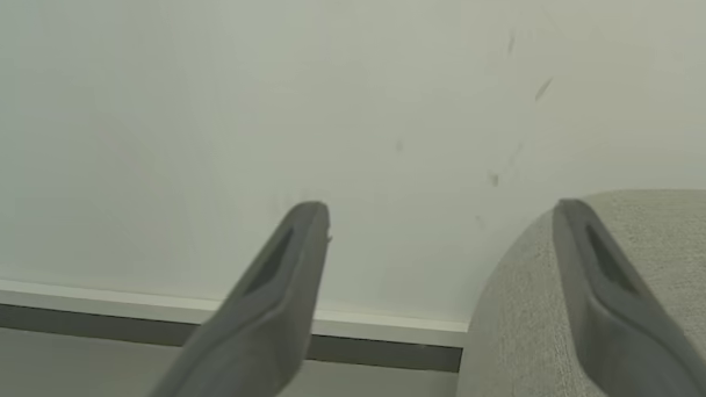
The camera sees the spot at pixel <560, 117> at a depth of 0.454 m.
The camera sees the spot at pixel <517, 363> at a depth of 0.271 m.
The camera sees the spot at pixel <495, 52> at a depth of 0.443 m.
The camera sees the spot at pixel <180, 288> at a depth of 0.636 m.
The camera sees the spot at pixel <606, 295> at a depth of 0.076 m.
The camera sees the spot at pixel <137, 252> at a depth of 0.623 m.
